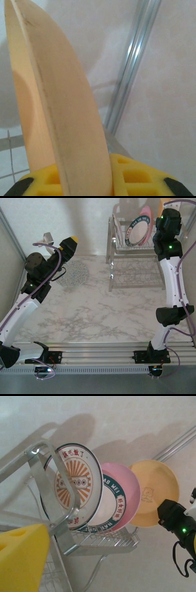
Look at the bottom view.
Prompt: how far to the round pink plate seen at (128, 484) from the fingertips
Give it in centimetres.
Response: roughly 41.6cm

